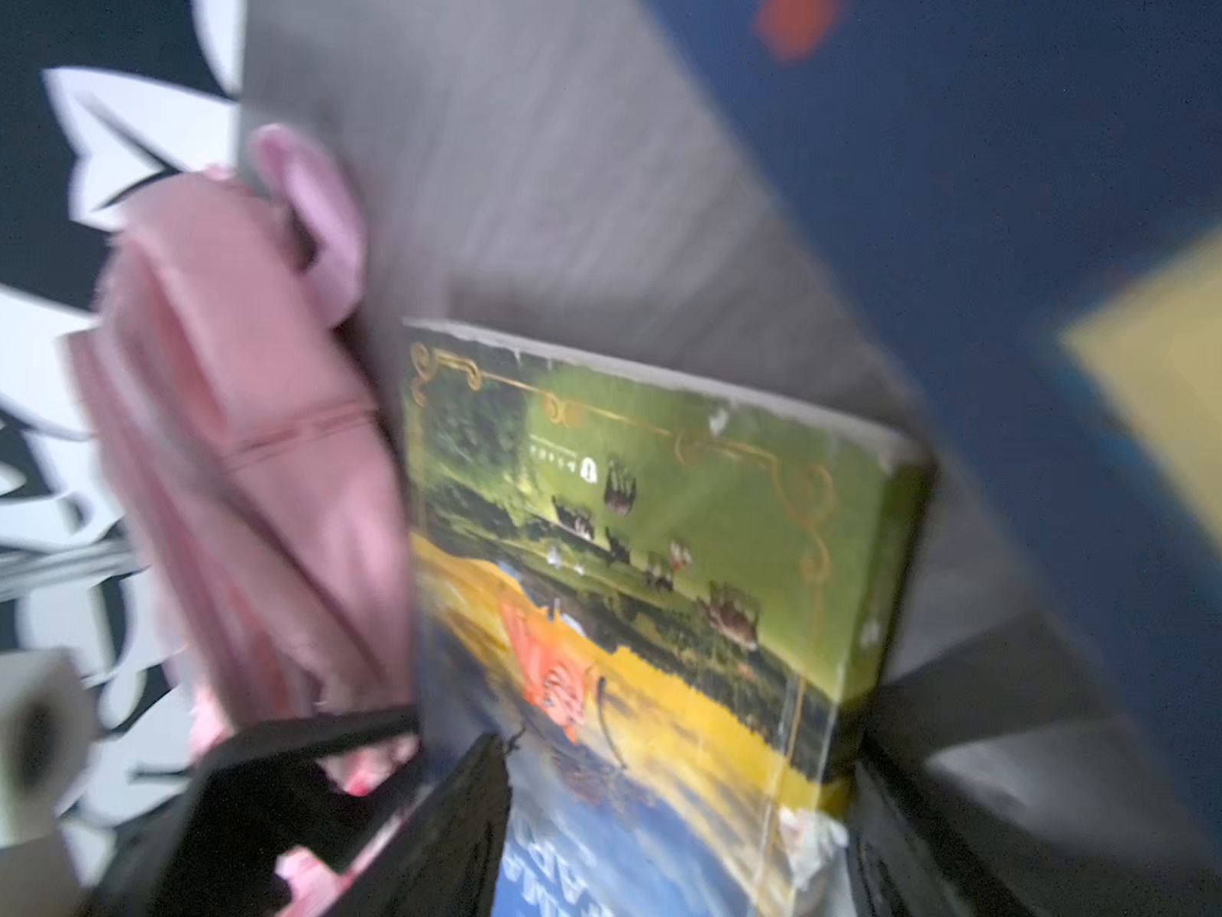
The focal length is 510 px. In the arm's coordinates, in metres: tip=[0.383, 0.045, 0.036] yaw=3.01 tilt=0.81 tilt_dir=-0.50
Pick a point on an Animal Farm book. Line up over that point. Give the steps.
Animal Farm book: pixel (666, 526)
Going straight down, the gripper lands at: (706, 731)
Gap right in the image ≈ -0.011 m
Gap up in the image ≈ 0.037 m
Image right, in the arm's axes = (cos(yaw), sin(yaw)) = (cos(3.01), sin(3.01)) = (-0.991, 0.131)
Image up, in the arm's axes = (-sin(yaw), cos(yaw)) = (-0.131, -0.991)
Move = gap right × image right + gap up × image up = -0.011 × (-0.991, 0.131) + 0.037 × (-0.131, -0.991) = (0.006, -0.038) m
Target = tip + move = (0.383, 0.045) + (0.006, -0.038) = (0.389, 0.007) m
Distance to move = √(0.006² + (-0.038)²) = 0.038 m
Lined up to begin with (within 0.02 m)? 0.038 ≥ 0.02, so no
